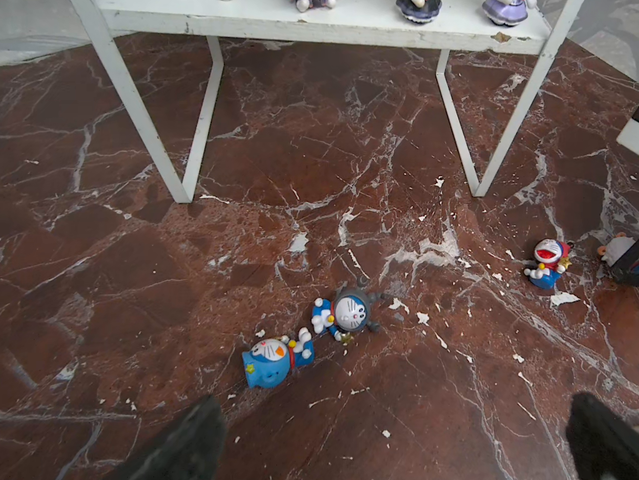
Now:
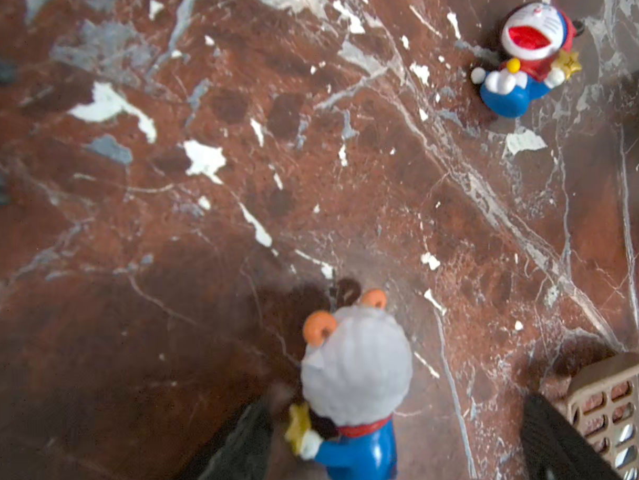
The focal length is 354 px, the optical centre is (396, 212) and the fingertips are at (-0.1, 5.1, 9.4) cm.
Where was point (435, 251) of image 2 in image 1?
[520, 353]
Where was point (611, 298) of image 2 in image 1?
out of view
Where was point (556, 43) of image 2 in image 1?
[558, 254]
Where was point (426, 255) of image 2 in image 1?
[515, 355]
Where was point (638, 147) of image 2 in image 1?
out of view
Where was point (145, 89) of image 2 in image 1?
[405, 298]
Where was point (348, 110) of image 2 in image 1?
[469, 295]
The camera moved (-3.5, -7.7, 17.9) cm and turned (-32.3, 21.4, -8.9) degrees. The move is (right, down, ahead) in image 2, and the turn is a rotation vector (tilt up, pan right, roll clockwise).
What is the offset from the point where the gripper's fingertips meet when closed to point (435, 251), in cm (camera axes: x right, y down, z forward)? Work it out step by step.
Same point in image 1: (520, 353)
Lens distortion: small, but non-square pixels can throw off triangulation
Estimated depth ≈ 13.6 cm
Right of the camera = (x − centre x) × depth / focal length = (435 − 396) × 13.6 / 354 = 1.5 cm
Down from the camera = (y − centre y) × depth / focal length = (251 − 212) × 13.6 / 354 = 1.5 cm
From the fingertips = (right, down, depth) − fingertips = (1.5, 1.5, 13.6) − (-0.1, 5.1, 9.4) = (1.6, -3.6, 4.2) cm
Would closing now pinch that exact spot? no
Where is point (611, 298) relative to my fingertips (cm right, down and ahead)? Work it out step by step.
Same point in image 1: out of view, so can't triangulate
Estimated depth ≈ 19.5 cm
Right of the camera ≈ 11.9 cm
Down from the camera ≈ 4.4 cm
From the fingertips = (right, down, depth) − fingertips = (11.9, 4.4, 19.5) − (-0.1, 5.1, 9.4) = (12.0, -0.7, 10.1) cm
Would closing now pinch that exact spot? no
